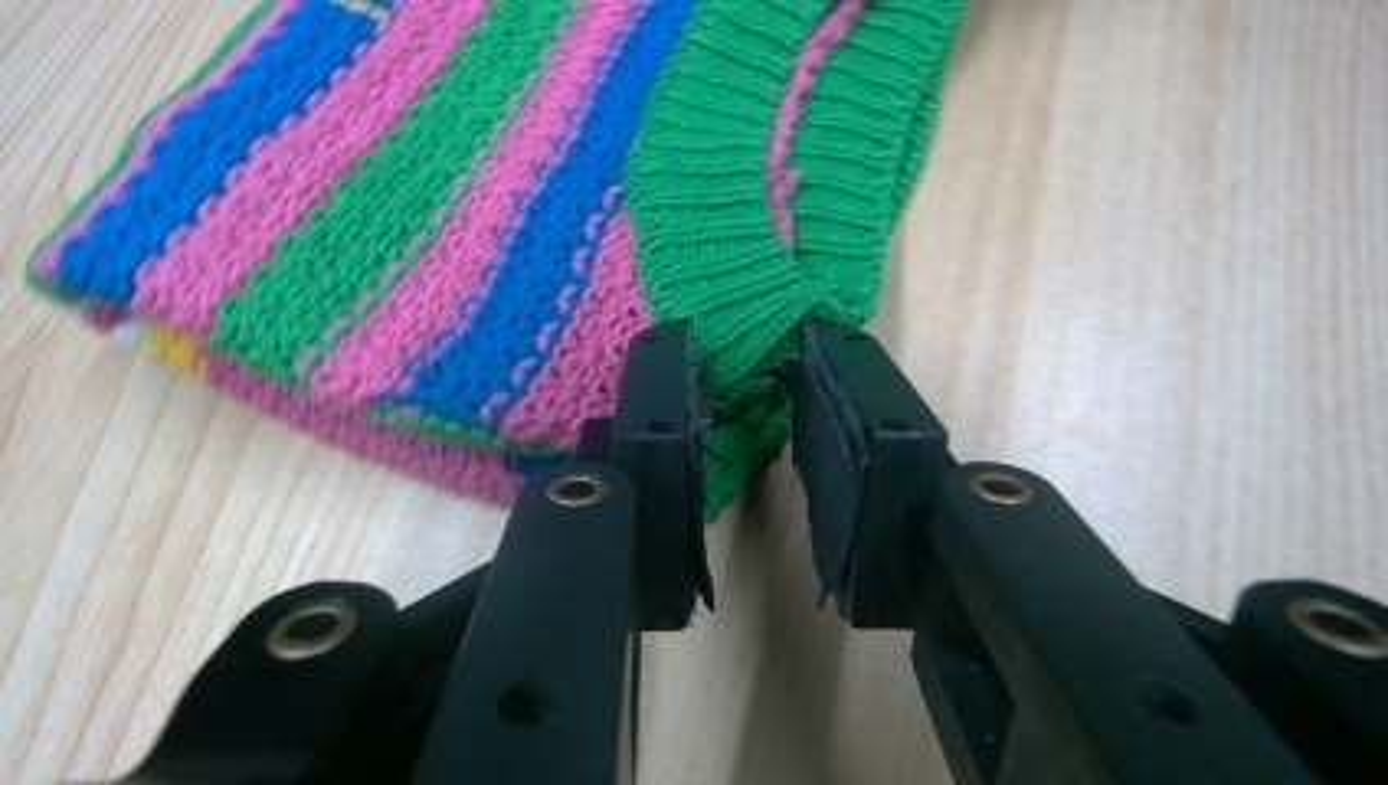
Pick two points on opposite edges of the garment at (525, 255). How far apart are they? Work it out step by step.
True size ~ 13.2 cm
Edges: (34, 255), (882, 255)
Size in the image = 882 - 34 = 848 px
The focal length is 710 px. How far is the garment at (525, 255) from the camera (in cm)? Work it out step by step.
Distance = focal length * true size / size in the image = 710 * 13.2 / 848 = 11.1 cm
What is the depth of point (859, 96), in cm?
13.2
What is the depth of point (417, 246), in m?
0.11
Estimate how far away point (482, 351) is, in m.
0.10
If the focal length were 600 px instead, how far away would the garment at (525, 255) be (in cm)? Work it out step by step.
Distance = focal length * true size / size in the image = 600 * 13.2 / 848 = 9.3 cm
